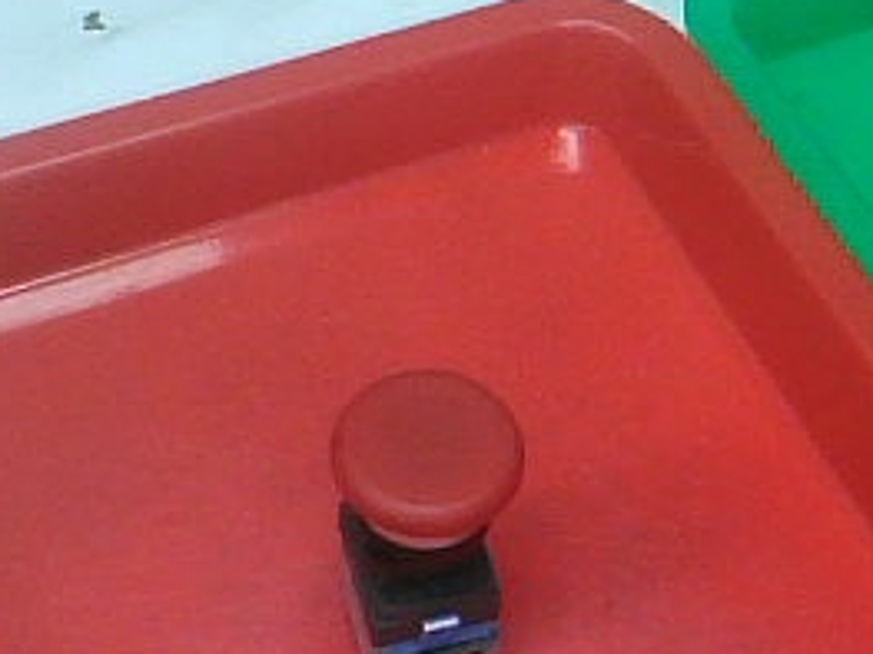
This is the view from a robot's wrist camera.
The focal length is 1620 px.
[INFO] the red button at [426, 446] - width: 37 millimeters
